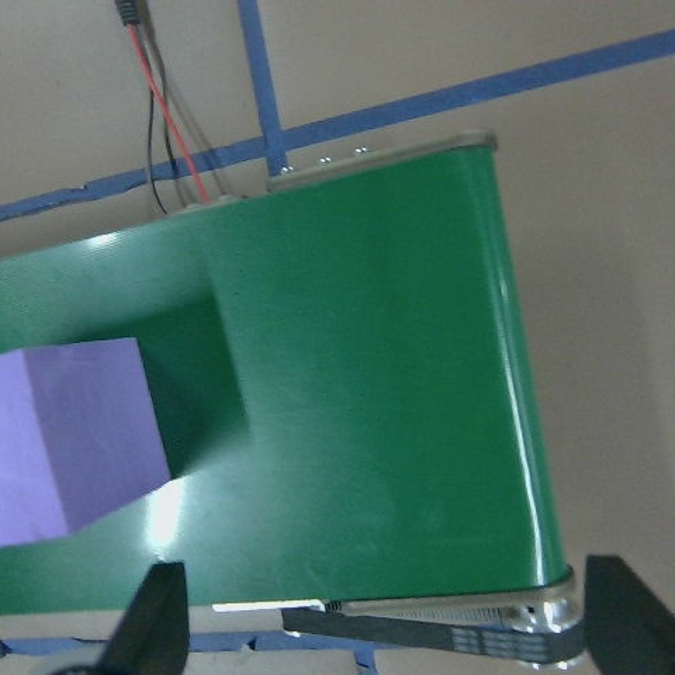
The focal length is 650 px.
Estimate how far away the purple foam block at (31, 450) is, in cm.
21.2
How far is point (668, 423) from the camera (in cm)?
27.0
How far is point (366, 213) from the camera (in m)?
0.229
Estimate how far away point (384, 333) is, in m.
0.230
